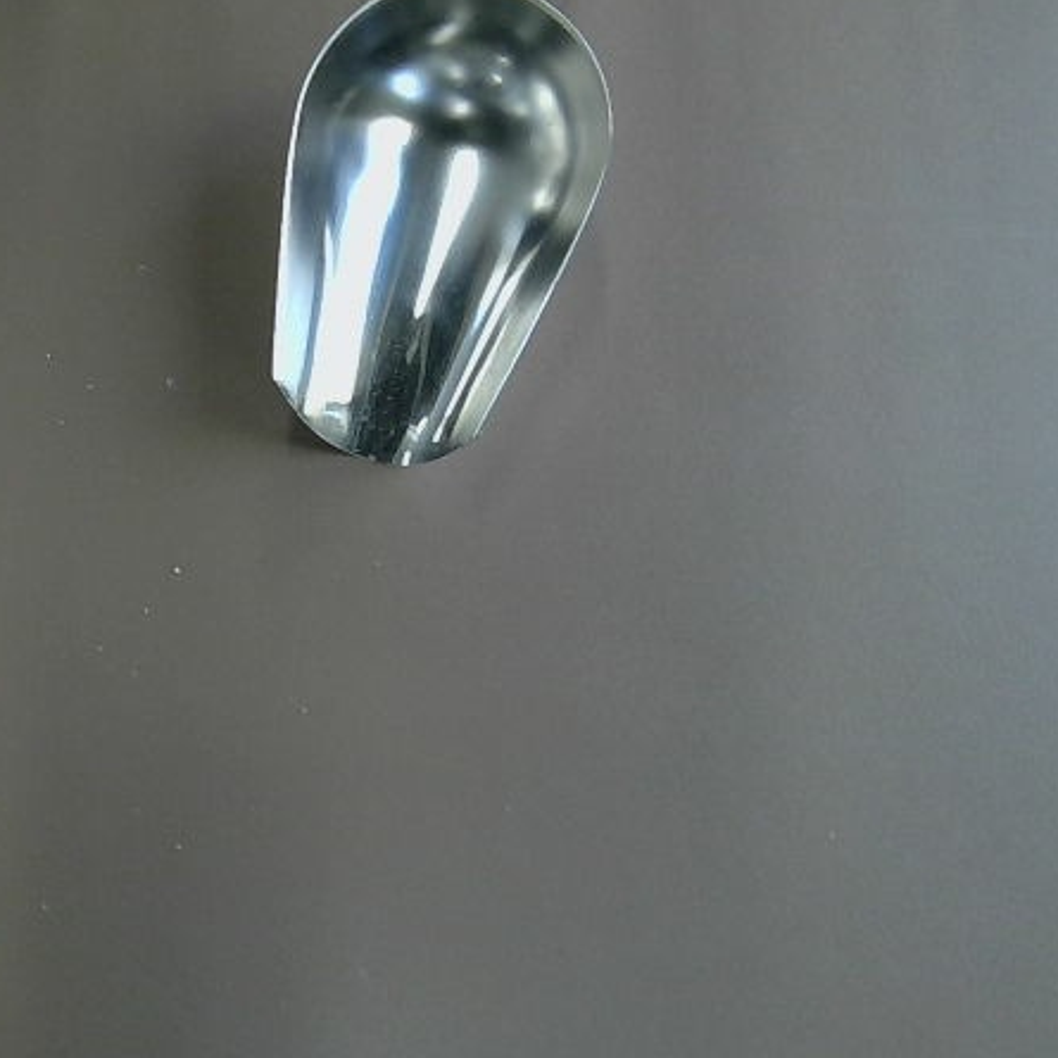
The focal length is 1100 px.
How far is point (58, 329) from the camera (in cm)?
37.5
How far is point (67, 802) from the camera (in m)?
0.347
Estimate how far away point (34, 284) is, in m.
0.379
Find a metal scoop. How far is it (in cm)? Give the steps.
Position in the image: (448, 160)
Edge pixels: (293, 134), (580, 230)
Size in the image = sqrt((580 - 293)^2 + (230 - 134)^2) = 303 px
Physical size ≈ 9.4 cm
Depth = focal length * physical size / size in the image = 1100 * 9.4 / 303 = 34.1 cm
